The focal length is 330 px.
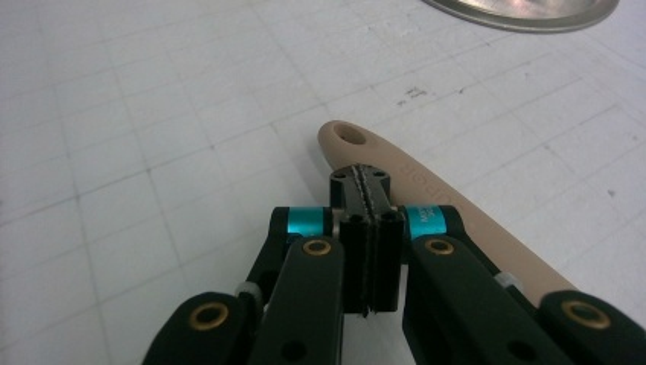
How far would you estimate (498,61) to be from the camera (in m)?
0.16

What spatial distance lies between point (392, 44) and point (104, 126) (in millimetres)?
130

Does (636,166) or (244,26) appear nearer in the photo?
(636,166)

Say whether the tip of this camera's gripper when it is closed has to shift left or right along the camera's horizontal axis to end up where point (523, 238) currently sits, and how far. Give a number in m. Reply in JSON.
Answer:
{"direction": "right", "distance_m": 0.059}

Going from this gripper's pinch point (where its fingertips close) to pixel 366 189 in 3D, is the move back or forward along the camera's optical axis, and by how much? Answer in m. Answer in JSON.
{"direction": "back", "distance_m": 0.026}

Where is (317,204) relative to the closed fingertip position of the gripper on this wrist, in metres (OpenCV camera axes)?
(-0.011, 0.001, 0.000)

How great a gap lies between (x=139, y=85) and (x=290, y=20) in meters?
0.08

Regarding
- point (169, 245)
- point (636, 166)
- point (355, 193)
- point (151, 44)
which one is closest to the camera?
point (355, 193)

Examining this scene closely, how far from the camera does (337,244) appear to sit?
0.224ft

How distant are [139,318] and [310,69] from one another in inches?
4.53

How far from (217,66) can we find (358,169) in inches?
3.60

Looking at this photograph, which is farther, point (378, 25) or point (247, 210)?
point (378, 25)

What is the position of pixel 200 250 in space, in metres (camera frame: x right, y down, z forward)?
(-0.039, 0.022, 0.104)

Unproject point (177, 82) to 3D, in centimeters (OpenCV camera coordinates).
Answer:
(-6.2, -4.3, 14.1)

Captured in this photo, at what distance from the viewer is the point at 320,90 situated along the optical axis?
14.2 centimetres

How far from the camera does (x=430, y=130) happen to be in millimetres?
132

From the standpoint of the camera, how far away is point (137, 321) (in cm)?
9.3

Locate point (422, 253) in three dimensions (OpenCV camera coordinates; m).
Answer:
(0.020, 0.014, 0.065)

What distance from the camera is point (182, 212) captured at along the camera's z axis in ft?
0.36

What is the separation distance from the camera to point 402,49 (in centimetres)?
15.8

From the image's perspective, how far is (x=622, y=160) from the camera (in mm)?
129

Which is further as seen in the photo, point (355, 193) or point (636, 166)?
point (636, 166)

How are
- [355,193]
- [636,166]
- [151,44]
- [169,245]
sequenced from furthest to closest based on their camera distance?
[151,44], [636,166], [169,245], [355,193]

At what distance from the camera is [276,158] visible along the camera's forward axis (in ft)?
0.41

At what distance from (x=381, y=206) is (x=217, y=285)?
5.6 cm

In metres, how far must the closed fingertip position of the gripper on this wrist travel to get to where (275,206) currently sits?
0.03
